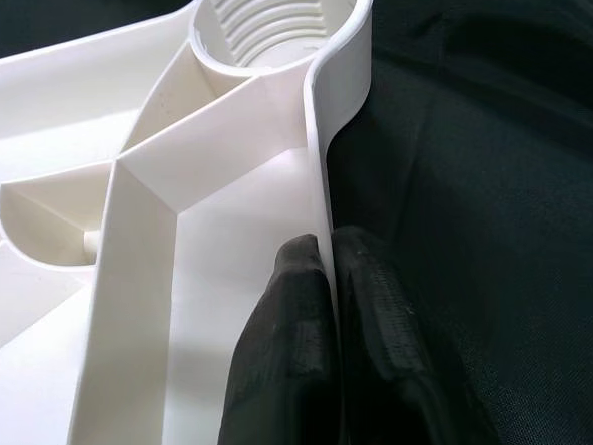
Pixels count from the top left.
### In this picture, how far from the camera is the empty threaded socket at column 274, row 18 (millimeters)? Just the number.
152

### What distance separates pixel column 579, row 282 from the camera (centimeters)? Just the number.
9.9

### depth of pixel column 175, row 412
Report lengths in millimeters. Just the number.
114

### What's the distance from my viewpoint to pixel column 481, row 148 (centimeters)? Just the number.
12.1

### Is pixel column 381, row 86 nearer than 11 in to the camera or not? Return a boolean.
true

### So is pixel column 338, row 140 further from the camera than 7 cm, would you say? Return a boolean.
true

